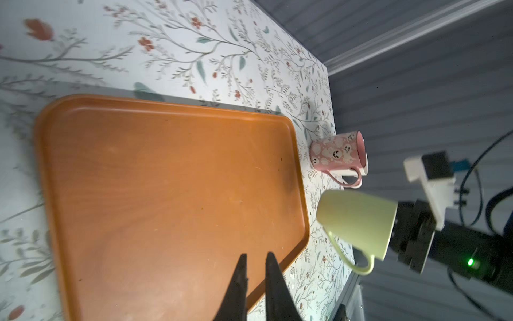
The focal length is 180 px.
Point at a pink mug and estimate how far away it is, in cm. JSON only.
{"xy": [337, 153], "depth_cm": 43.4}
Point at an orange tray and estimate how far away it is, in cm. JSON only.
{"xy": [173, 185], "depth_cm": 20.2}
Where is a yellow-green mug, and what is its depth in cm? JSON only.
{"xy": [355, 215], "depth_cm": 26.6}
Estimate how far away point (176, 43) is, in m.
0.228
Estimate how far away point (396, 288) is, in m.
0.615
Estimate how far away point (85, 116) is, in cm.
15.3
